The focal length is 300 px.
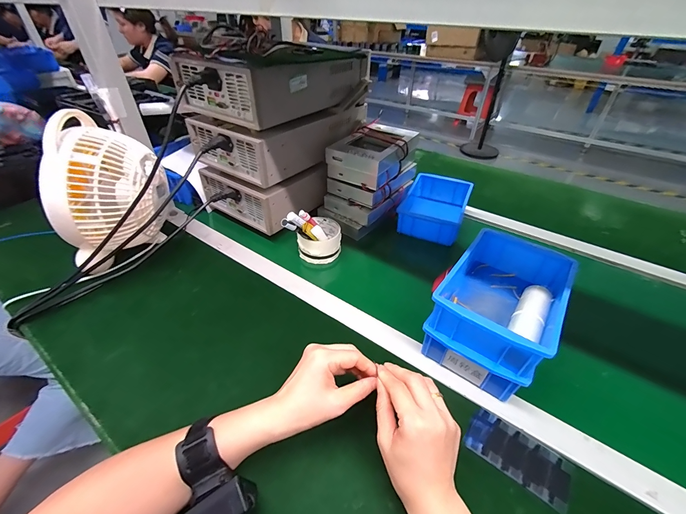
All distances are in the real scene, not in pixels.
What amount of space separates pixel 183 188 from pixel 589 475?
0.885 meters

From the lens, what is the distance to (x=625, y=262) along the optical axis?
0.651 meters

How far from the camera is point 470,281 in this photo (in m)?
0.483

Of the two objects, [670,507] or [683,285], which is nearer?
[670,507]

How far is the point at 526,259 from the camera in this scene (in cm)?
47.5

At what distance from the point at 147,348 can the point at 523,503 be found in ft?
1.679

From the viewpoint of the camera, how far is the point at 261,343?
1.499 ft

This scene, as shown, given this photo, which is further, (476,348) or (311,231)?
(311,231)

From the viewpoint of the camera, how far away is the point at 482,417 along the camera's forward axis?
38.4 centimetres

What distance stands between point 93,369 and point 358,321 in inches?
14.99

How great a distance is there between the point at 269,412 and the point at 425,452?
15.2 cm

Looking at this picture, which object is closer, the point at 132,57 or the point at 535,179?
the point at 535,179

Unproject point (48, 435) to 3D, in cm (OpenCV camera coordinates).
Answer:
(-78.7, 47.7, 81.4)

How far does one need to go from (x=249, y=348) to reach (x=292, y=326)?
70 mm

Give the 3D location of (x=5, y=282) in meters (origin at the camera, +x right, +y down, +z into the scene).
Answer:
(-0.626, 0.048, 0.566)

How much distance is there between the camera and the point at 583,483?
0.335 m

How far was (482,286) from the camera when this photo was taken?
474 mm

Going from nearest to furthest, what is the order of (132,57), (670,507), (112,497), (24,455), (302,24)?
(112,497) < (670,507) < (24,455) < (302,24) < (132,57)

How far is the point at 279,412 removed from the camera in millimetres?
305

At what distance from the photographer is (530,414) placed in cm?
39.1

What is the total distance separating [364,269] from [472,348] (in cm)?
37.5

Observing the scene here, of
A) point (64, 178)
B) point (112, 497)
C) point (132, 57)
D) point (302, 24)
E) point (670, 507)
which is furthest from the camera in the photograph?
point (132, 57)

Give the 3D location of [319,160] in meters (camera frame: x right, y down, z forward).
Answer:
(-0.052, -0.214, 0.671)
